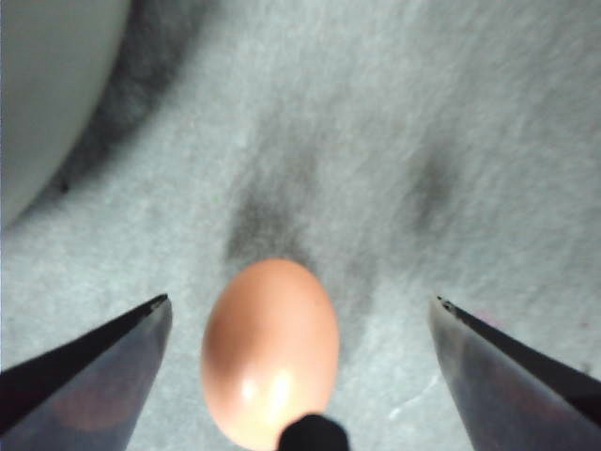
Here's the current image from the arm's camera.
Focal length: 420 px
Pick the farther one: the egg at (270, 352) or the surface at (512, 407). That's the egg at (270, 352).
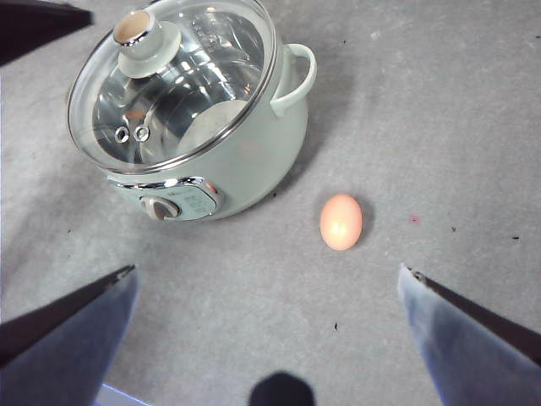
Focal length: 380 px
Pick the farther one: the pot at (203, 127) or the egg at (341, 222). That's the pot.
